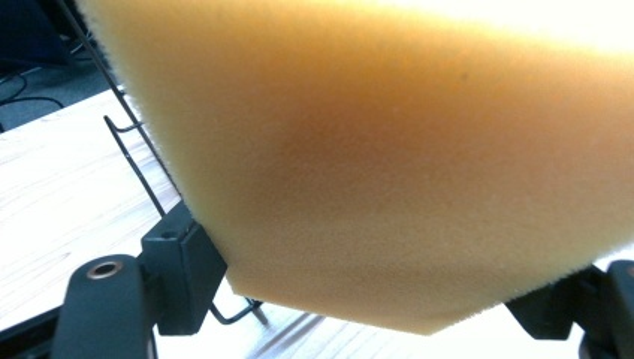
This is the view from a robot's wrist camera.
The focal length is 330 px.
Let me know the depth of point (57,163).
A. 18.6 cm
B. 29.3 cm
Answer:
B. 29.3 cm
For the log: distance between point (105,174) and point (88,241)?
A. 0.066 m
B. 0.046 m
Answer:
A. 0.066 m
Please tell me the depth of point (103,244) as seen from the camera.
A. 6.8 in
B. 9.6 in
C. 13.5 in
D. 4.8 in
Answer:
B. 9.6 in
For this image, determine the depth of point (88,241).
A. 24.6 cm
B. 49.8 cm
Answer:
A. 24.6 cm
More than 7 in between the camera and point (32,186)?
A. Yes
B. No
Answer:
A. Yes
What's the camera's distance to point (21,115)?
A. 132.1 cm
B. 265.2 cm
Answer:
A. 132.1 cm
